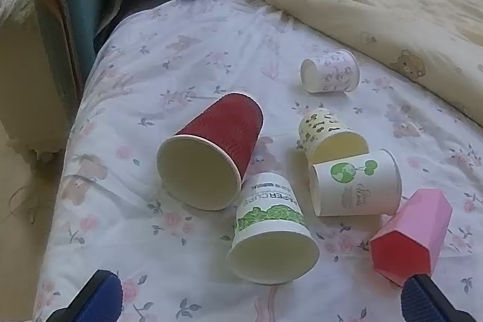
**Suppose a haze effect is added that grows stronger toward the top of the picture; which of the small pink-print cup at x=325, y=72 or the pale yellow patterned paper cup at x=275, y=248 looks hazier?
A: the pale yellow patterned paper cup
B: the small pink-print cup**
B

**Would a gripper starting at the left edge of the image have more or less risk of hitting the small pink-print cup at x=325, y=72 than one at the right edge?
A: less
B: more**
A

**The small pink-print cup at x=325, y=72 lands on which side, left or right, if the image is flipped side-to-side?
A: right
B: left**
B

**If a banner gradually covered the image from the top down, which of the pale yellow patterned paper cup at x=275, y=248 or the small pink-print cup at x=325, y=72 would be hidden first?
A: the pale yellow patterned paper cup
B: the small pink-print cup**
B

